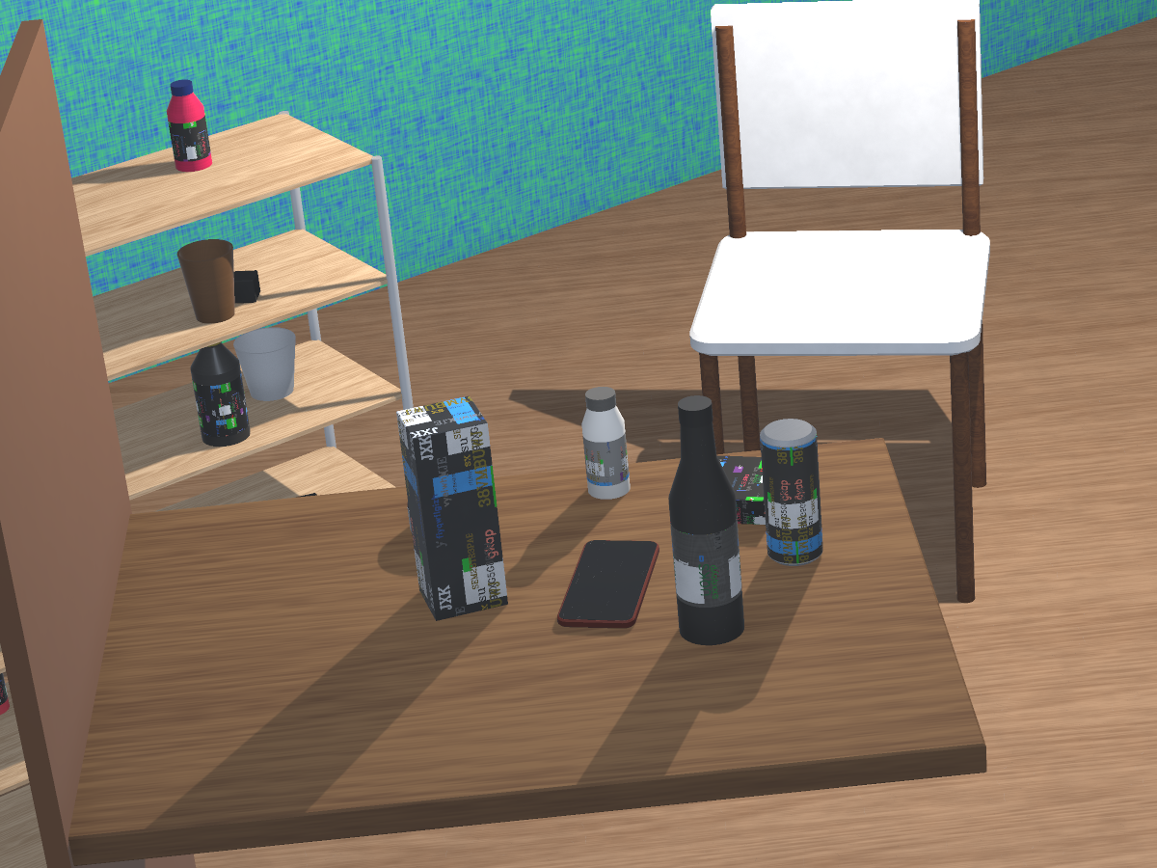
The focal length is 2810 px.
- Find the depth of the bottle at (605, 446).
a. 279cm b. 135cm
- a
- For this image, is the can at (792, 492) less than 460cm away from the camera?
a. Yes b. No
- a
- distance from the spot at pixel (391, 464) to the can at (792, 492)?
a. 55cm b. 90cm c. 148cm d. 243cm
- d
- Is it the spot at pixel (406, 474) or the spot at pixel (835, 335) that's farther from the camera?
a. the spot at pixel (835, 335) b. the spot at pixel (406, 474)
- a
